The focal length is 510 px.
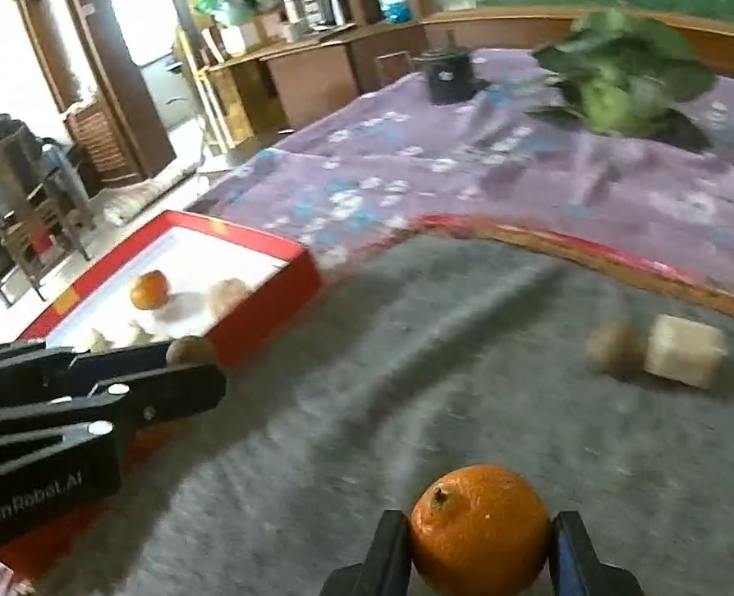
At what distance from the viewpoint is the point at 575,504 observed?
16.3 cm

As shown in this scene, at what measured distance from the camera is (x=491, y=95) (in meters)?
0.545

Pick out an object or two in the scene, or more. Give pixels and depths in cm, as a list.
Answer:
- orange (479,533): 9.6 cm

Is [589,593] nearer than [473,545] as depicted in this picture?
Yes

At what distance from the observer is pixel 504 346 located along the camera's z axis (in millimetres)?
235

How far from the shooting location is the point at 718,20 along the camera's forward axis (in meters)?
0.889

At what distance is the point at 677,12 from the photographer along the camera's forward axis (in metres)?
0.957

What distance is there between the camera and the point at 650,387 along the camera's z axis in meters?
0.191

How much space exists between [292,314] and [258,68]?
7.219 ft

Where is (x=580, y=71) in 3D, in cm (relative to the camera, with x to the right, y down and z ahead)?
(16.8, -20.4, 37.7)

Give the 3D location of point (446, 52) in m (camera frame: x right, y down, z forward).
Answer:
(0.077, -0.292, 0.542)

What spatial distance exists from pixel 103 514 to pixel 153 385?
128 mm

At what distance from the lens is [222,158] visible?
5.640 ft

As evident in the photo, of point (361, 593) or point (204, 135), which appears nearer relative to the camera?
point (361, 593)

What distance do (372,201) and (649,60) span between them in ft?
0.832

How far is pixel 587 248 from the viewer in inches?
10.42

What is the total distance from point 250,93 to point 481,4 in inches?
47.96

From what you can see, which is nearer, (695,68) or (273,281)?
(273,281)
